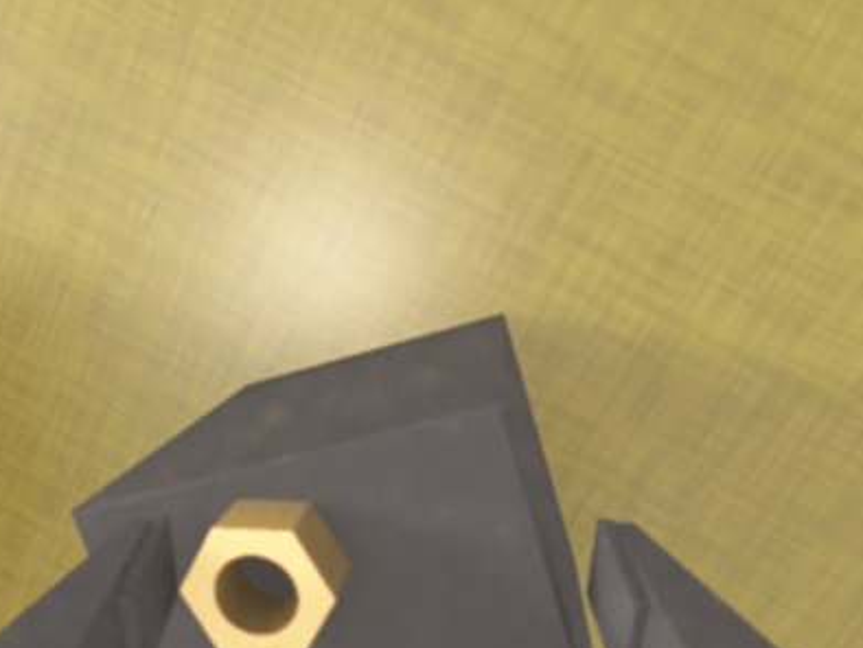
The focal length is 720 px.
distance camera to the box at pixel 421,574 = 4.2 inches.
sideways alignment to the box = 0.2 inches right.
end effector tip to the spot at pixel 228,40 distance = 5.2 inches.
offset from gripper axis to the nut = 0.8 inches left, 0.2 inches down.
